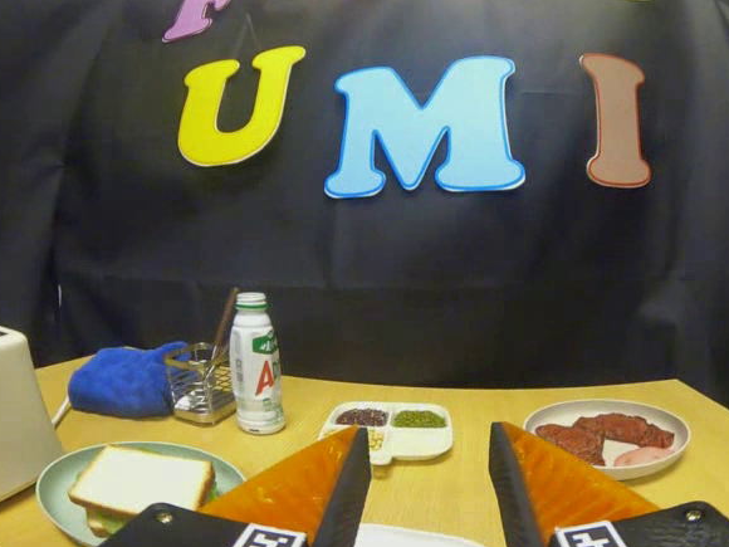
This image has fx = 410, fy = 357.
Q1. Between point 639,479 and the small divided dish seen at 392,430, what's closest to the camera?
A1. Point 639,479

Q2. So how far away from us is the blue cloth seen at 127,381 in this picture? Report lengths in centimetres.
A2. 48.3 centimetres

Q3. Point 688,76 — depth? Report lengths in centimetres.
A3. 54.9 centimetres

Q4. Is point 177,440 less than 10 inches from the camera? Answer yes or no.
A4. No

